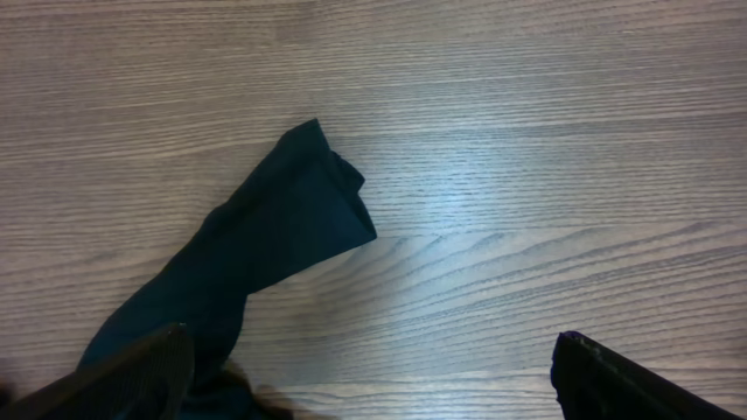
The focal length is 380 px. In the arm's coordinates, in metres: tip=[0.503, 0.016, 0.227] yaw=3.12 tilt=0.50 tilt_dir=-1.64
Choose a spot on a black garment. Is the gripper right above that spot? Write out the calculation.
Black garment: pixel (292, 219)
Where the gripper would land: (365, 260)
Gap right in the picture ≈ -0.055 m
Gap up in the picture ≈ 0.034 m
Picture right, in the arm's axes = (cos(yaw), sin(yaw)) = (cos(3.12), sin(3.12)) = (-1.000, 0.022)
Picture up, in the arm's axes = (-sin(yaw), cos(yaw)) = (-0.022, -1.000)
Move = gap right × picture right + gap up × picture up = -0.055 × (-1.000, 0.022) + 0.034 × (-0.022, -1.000) = (0.054, -0.035) m
New position = tip + move = (0.503, 0.016) + (0.054, -0.035) = (0.557, -0.019) m
Length of the move = √(0.054² + (-0.035)²) = 0.064 m
Lined up (within 0.02 m)? 0.064 ≥ 0.02, so no
